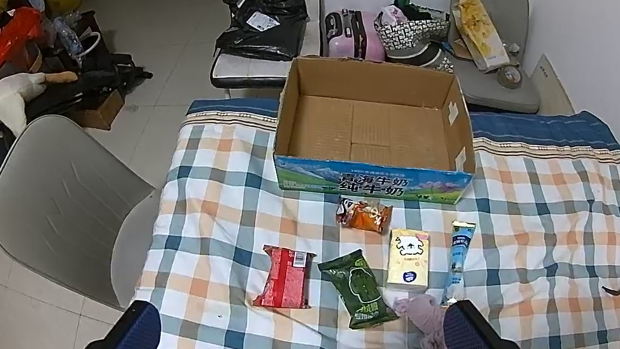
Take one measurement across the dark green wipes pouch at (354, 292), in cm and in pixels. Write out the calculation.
Real size: about 5.6 cm
Opposite edges: (343, 299), (375, 281)
Size in pixels = sqrt((375 - 343)^2 + (299 - 281)^2) = 37 px
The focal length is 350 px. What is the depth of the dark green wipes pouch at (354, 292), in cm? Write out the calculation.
Distance = focal length * real size / size in pixels = 350 * 5.6 / 37 = 53.0 cm
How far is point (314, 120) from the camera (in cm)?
69.8
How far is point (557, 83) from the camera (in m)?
1.037
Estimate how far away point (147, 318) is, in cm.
9.7
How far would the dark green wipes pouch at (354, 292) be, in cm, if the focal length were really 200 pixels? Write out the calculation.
Distance = focal length * real size / size in pixels = 200 * 5.6 / 37 = 30.3 cm
